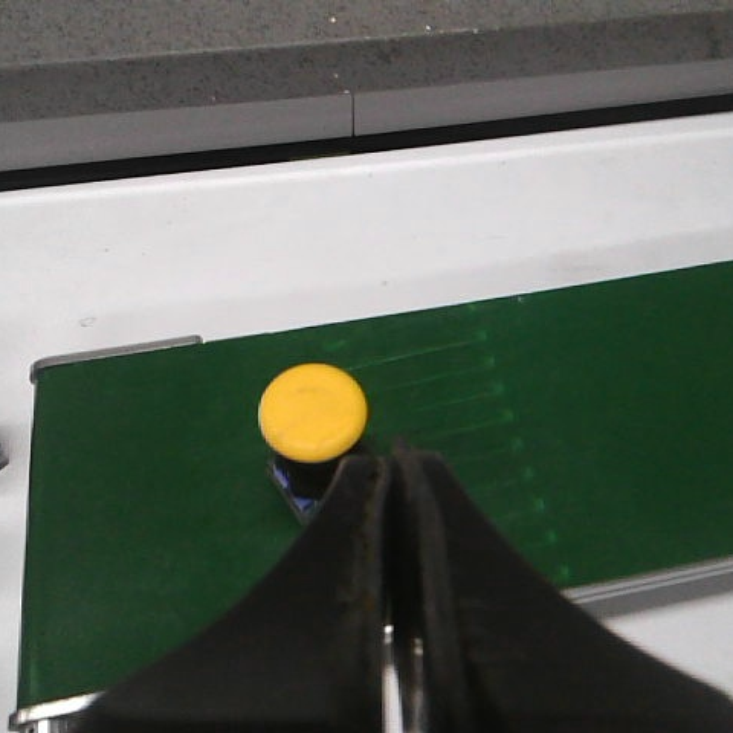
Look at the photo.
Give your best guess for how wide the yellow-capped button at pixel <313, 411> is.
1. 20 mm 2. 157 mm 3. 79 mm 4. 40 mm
4. 40 mm
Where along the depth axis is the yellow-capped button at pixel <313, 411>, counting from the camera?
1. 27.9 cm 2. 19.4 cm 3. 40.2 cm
1. 27.9 cm
